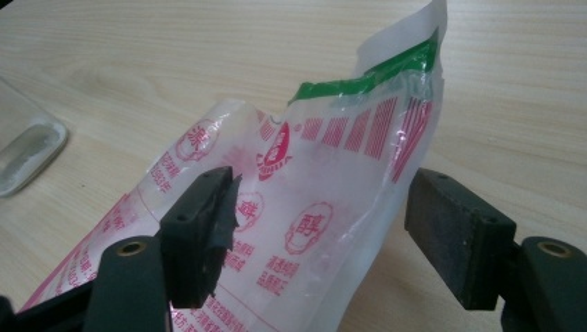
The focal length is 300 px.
Prompt: Which is closer: the spot at pixel (x=170, y=78), the spot at pixel (x=458, y=89)?
Response: spot at pixel (x=458, y=89)

Prompt: What's nearer the camera in this picture, the spot at pixel (x=143, y=170) or the spot at pixel (x=54, y=76)?
Response: spot at pixel (x=143, y=170)

Prompt: Which one's further back, the spot at pixel (x=205, y=202) or the spot at pixel (x=374, y=309)?
Response: spot at pixel (x=374, y=309)

Prompt: Does the spot at pixel (x=452, y=198) fall at a range of less than 100 mm from the camera?
Response: Yes.

Prompt: Let me check the distance from the spot at pixel (x=54, y=76) to the spot at pixel (x=452, y=198). I need it in mm.
Response: 386

Prompt: Distance, the spot at pixel (x=374, y=309) to the spot at pixel (x=143, y=170), in mm?
Response: 166

